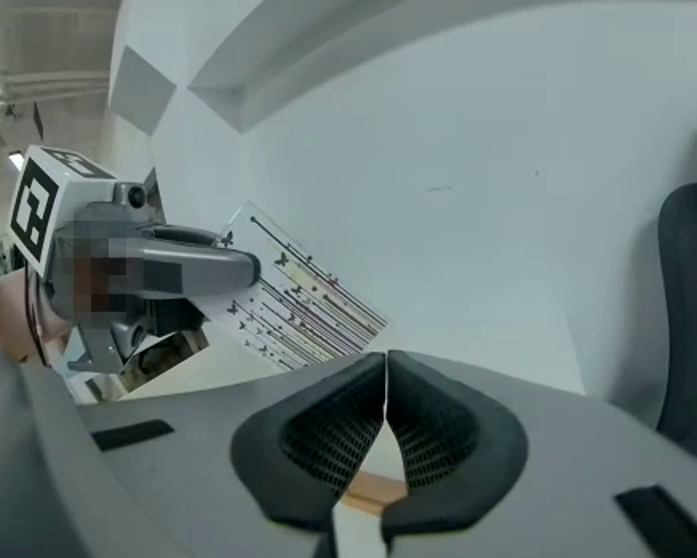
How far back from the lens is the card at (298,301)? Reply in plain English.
From the lens, the card at (298,301) is about 17.0 cm away.
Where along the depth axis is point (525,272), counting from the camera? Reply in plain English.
Looking through the camera, point (525,272) is about 36.3 cm away.
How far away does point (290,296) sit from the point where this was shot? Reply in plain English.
The z-distance from the camera to point (290,296) is 16.9 cm.
